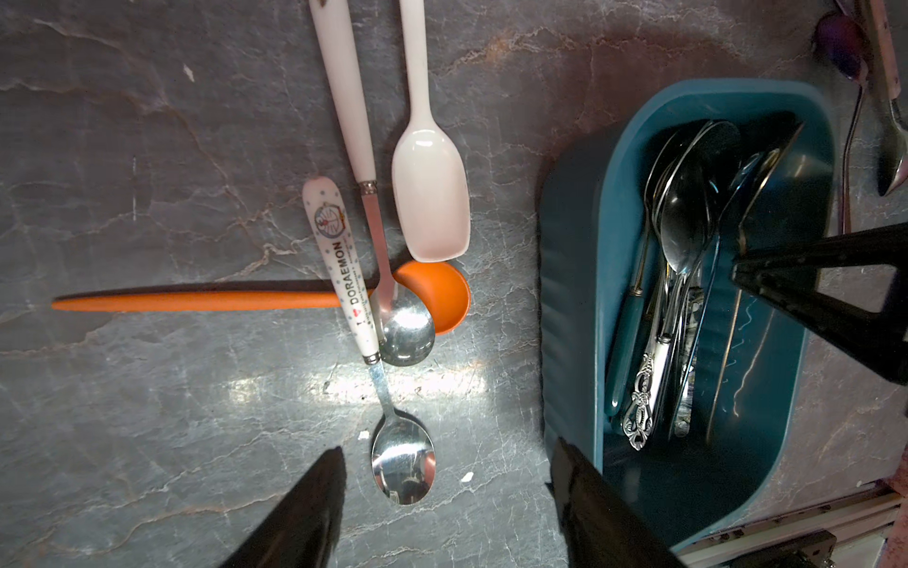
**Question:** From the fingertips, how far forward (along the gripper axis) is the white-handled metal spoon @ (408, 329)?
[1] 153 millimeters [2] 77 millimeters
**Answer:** 2

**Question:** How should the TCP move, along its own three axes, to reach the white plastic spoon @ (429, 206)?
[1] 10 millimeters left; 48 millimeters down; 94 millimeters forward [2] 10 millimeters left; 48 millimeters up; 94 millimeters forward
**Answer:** 2

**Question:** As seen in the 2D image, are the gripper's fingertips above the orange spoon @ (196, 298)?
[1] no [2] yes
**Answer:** 1

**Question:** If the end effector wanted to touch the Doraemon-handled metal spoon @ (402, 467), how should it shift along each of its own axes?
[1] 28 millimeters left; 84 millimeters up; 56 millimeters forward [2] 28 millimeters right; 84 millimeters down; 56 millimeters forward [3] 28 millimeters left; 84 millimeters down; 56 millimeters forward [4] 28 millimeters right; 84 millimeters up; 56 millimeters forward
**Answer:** 3

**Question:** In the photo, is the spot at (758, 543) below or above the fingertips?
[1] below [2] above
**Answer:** 1

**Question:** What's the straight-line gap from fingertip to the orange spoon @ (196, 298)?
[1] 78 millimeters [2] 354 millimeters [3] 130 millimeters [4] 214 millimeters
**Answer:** 3

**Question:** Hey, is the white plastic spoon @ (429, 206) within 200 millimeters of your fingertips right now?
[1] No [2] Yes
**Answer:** 2

